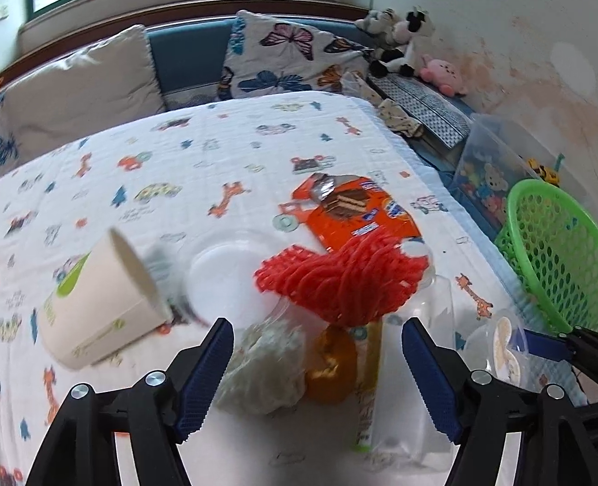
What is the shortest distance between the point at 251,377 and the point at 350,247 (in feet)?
0.28

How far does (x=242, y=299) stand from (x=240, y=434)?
98 millimetres

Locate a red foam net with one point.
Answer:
[344, 281]

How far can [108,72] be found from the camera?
65.0 cm

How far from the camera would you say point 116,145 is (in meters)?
0.31

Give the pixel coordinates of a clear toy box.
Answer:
(491,170)

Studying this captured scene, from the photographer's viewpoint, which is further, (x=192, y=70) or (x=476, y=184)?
(x=192, y=70)

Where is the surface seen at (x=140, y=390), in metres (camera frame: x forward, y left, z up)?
(0.066, 0.047, -0.043)

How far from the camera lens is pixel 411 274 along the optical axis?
14.3cm

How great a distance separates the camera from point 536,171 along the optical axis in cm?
54.7

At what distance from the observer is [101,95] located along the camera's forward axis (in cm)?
67.1

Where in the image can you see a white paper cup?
(100, 299)

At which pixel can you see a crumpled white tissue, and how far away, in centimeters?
(265, 372), 12.7 centimeters

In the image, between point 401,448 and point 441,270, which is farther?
point 441,270

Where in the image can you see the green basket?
[560,252]

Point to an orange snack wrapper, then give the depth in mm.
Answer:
(358, 216), 241 mm

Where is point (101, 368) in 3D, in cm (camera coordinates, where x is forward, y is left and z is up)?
(15.4, 14.5, -8.9)

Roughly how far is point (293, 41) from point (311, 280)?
1.04 meters

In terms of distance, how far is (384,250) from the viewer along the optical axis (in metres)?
0.14

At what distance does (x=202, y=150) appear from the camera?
315 millimetres

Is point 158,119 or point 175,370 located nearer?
point 175,370

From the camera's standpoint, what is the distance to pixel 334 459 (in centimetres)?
14.0

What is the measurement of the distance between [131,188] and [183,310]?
161mm
